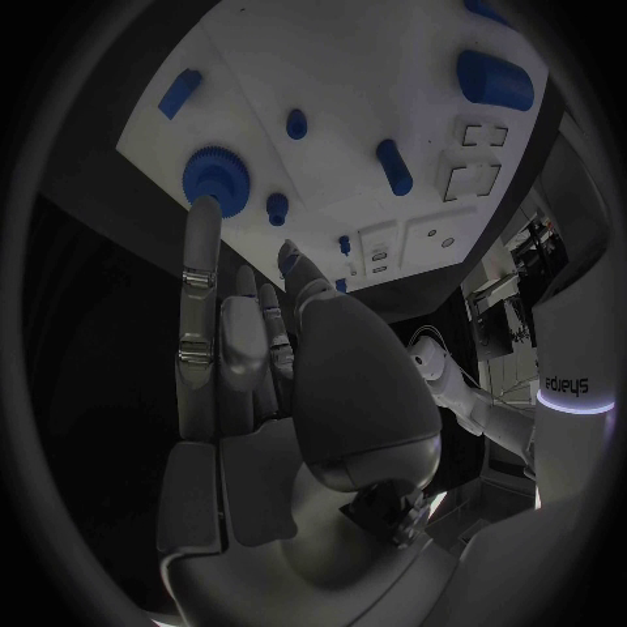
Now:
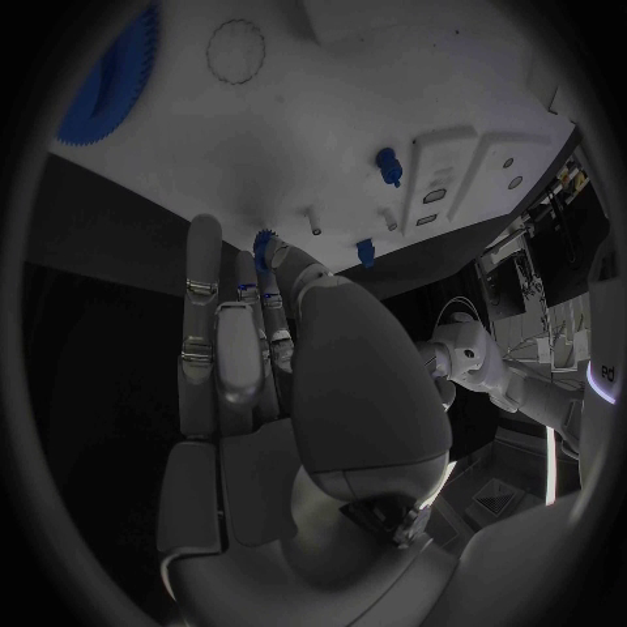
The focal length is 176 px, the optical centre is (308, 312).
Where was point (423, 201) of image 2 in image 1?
[372, 259]
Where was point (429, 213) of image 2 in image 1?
[380, 265]
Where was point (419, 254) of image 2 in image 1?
[388, 292]
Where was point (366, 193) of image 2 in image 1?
[335, 255]
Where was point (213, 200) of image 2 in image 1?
[257, 251]
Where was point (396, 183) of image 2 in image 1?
[346, 253]
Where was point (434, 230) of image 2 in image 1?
[388, 276]
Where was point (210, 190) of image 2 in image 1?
[257, 247]
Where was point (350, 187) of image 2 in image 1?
[326, 252]
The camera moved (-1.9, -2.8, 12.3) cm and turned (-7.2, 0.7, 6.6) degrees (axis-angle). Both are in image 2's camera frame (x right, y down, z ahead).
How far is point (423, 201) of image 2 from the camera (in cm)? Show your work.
Match in image 1: (372, 259)
Lens distortion: too large to triangulate
Depth ≈ 13.0 cm
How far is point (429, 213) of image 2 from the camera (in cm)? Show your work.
Match in image 1: (380, 265)
Lens distortion: too large to triangulate
Depth ≈ 14.7 cm
